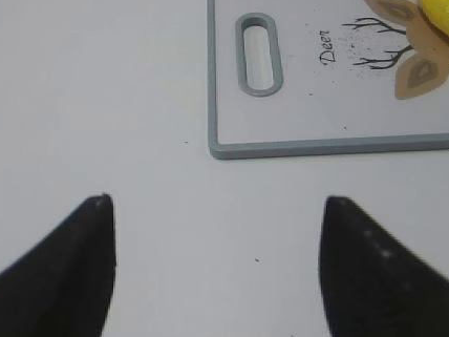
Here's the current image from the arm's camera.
### How far must the arm move sideways so the gripper is aligned with the board at 311,114, in centimetres? Format: JSON Positive means right.
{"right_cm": 8.2}

### how far is the board at 311,114 in front of gripper along the direction its pointing
I need it in centimetres. Format: JSON
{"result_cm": 29.8}

